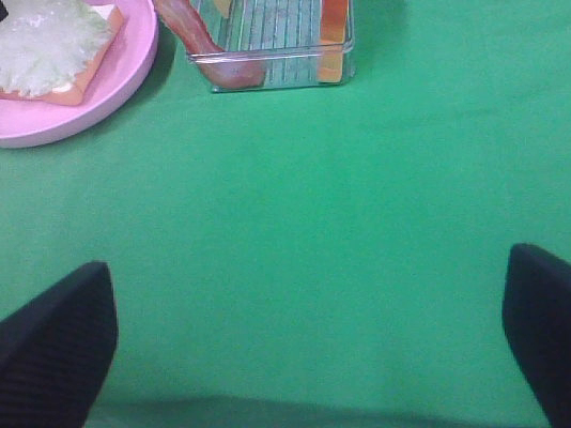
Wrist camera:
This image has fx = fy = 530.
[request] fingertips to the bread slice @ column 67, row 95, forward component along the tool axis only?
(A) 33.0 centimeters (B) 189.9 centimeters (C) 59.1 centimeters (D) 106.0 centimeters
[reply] (A)
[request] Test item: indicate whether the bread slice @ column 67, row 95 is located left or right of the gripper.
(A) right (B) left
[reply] (B)
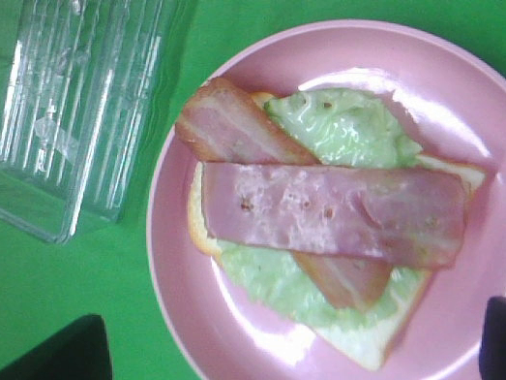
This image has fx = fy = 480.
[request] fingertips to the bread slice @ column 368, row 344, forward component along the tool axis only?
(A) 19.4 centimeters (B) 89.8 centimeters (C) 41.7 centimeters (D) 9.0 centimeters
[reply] (D)
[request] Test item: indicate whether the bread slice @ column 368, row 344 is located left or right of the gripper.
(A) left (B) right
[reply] (B)
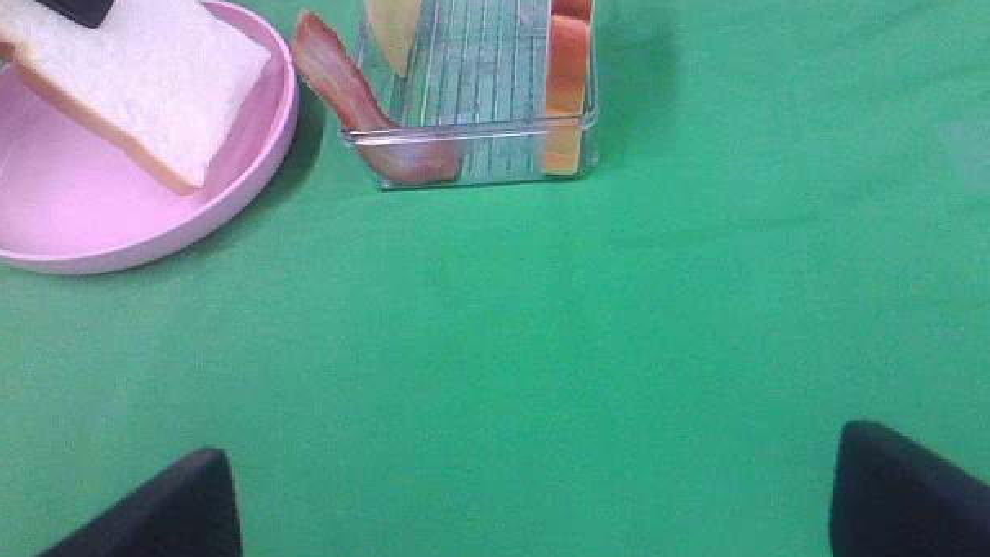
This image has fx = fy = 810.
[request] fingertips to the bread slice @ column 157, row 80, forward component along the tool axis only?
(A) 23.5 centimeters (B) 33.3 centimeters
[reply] (B)
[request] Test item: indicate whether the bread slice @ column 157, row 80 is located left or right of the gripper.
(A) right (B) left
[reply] (B)
